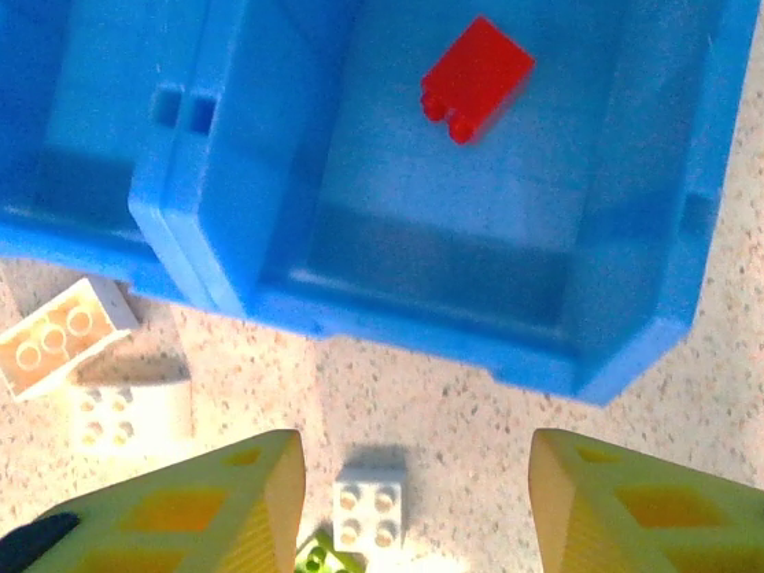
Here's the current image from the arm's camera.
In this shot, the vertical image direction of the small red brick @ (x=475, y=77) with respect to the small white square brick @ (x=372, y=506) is up.
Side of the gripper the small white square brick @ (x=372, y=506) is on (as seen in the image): left
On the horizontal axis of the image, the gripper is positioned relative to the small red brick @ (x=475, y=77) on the left.
